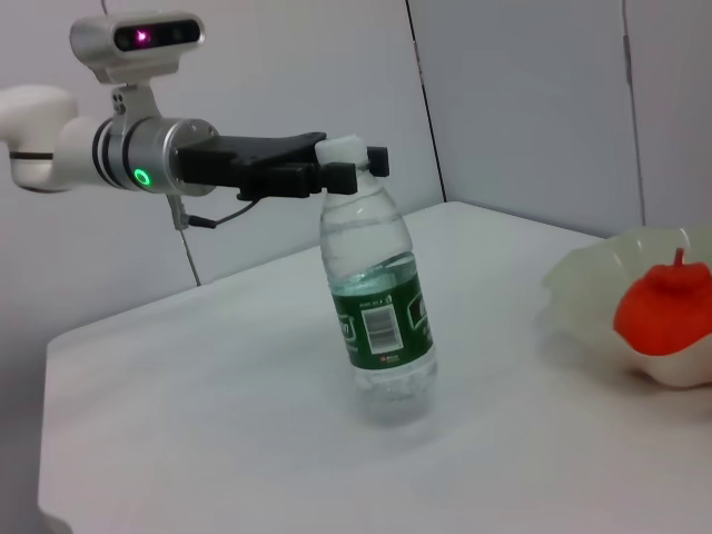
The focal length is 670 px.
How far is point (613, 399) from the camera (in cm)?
47.5
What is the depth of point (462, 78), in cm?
92.0
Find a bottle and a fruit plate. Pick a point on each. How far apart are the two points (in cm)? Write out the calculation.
Bottle: pixel (379, 310), depth ≈ 44.7 cm
Fruit plate: pixel (580, 285), depth ≈ 56.1 cm
Gap in the image plane ≈ 16.9 cm
Depth gap = 56.1 - 44.7 = 11.4 cm
Distance = √(gap in the image plane² + depth gap²) = √(16.9² + 11.4²) = 20.4 cm
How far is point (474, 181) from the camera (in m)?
0.99
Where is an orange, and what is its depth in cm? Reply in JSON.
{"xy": [668, 306], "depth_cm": 46.7}
